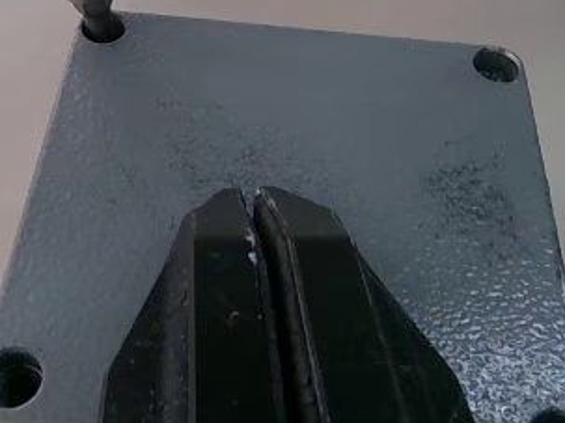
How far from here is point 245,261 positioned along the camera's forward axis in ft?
0.249

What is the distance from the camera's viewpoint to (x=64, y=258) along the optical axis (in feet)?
0.332

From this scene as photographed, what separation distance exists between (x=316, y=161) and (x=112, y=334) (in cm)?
4.2

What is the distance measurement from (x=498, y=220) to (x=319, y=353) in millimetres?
57

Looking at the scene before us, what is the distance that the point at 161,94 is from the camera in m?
0.120

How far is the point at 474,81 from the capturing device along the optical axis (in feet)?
0.419

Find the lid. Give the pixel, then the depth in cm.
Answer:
(327, 159), 11.6 cm

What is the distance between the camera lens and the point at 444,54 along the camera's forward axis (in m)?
0.131

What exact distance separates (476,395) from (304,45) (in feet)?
0.208

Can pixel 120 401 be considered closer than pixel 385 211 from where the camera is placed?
Yes

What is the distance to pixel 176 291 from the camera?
0.243 ft

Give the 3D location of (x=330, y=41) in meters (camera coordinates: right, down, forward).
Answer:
(0.008, -0.030, 0.129)

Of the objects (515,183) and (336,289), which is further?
(515,183)

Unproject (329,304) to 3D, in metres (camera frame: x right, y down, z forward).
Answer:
(0.004, 0.009, 0.071)

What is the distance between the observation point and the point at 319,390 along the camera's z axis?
6.3 cm

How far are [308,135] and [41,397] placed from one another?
0.056m

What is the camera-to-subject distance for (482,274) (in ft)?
0.359

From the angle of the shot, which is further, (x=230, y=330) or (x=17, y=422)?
(x=17, y=422)
